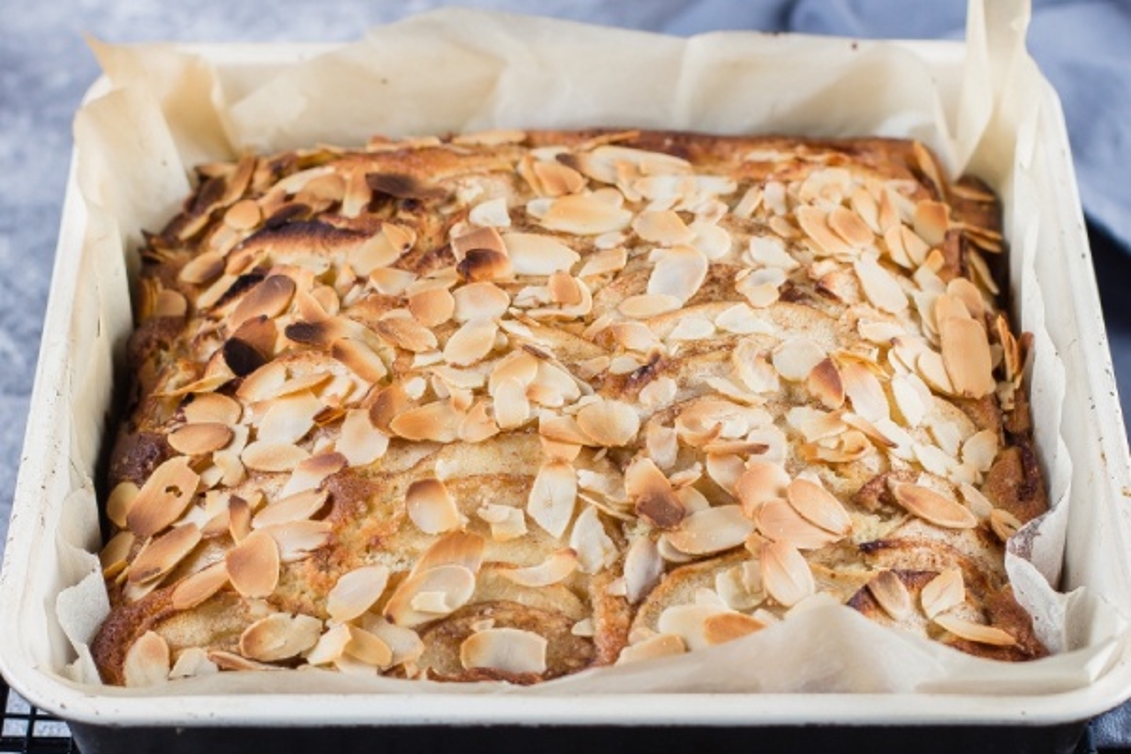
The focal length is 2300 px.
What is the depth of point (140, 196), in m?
0.597
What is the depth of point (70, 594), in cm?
48.8
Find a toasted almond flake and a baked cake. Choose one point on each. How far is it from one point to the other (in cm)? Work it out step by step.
Toasted almond flake: pixel (585, 215), depth: about 55.9 cm
Baked cake: pixel (560, 409), depth: about 51.0 cm
Gap across the image: about 4.7 cm
Depth gap = 55.9 - 51.0 = 4.9 cm
Total distance = sqrt(gap across the image^2 + depth gap^2) = sqrt(4.7^2 + 4.9^2) = 6.8 cm
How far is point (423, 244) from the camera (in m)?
0.564
